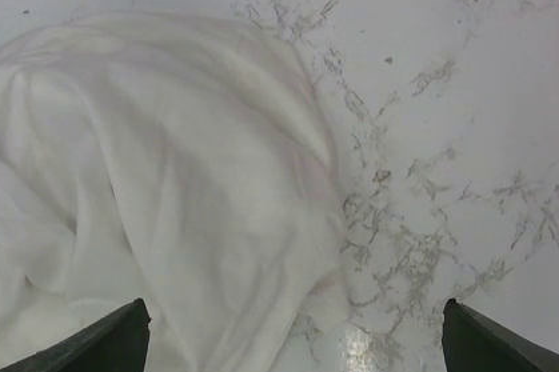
1. lateral delta fingertips to the white cloth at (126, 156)
Measure in inches.
3.2 to the left
2. What's the camera's distance to the white cloth in inches? Number only.
10.0
